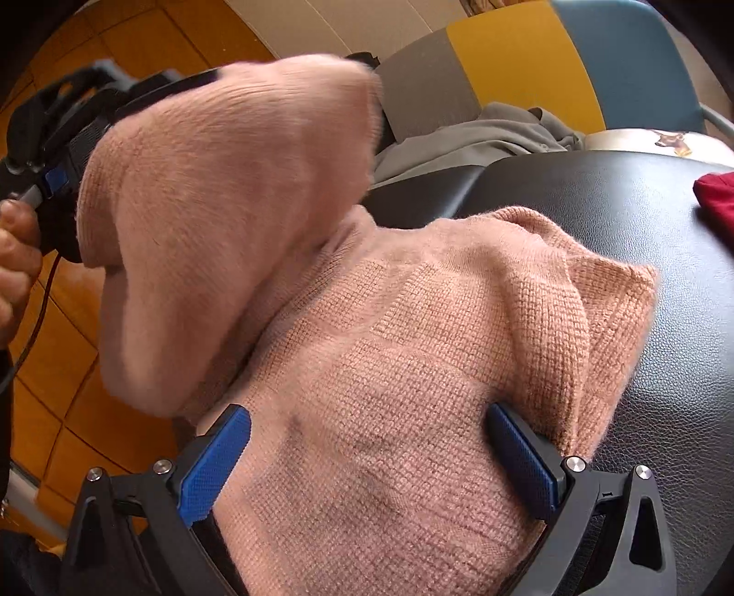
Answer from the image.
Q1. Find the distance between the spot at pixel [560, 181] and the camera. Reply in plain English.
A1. The z-distance from the camera to the spot at pixel [560, 181] is 19.5 centimetres.

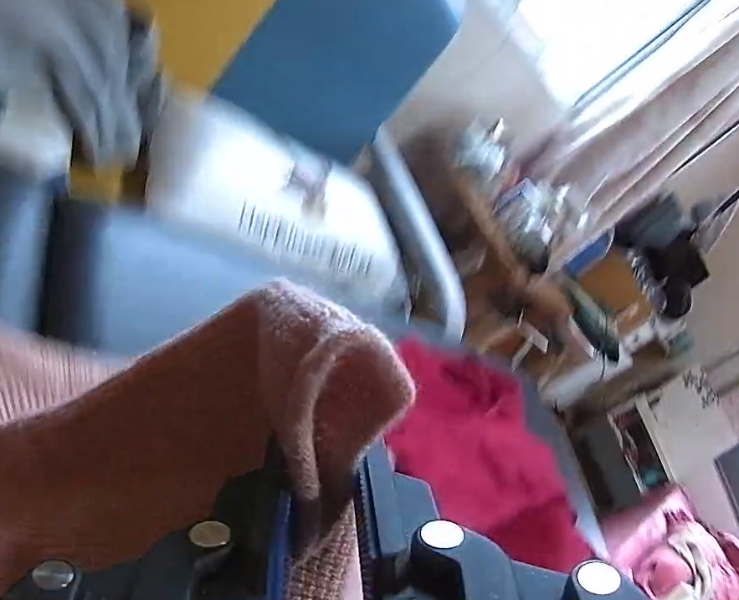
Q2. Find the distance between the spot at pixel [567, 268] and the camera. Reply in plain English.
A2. The z-distance from the camera to the spot at pixel [567, 268] is 205.1 centimetres.

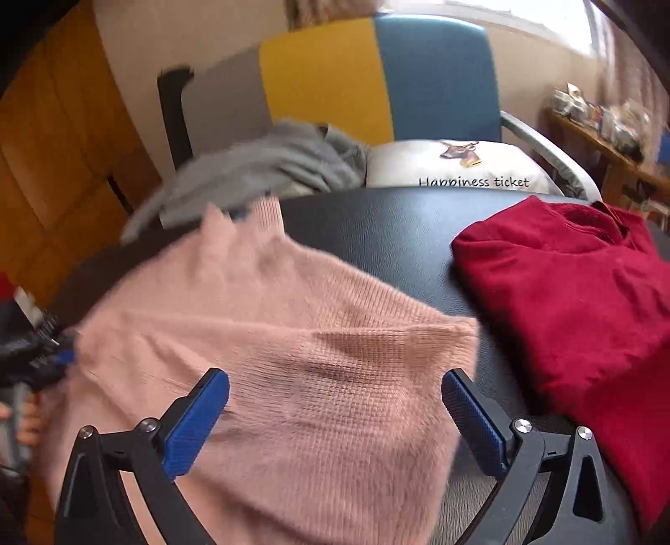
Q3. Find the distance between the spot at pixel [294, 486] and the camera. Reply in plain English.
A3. The z-distance from the camera to the spot at pixel [294, 486] is 12.2 centimetres.

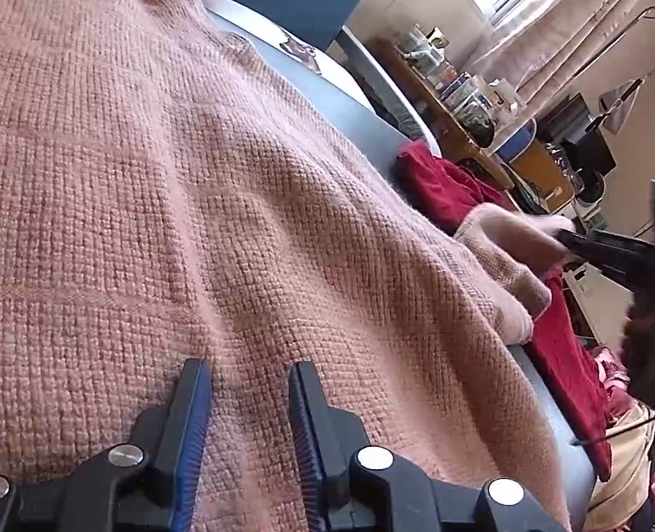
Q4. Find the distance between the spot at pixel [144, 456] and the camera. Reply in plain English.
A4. The z-distance from the camera to the spot at pixel [144, 456] is 7.0 centimetres.

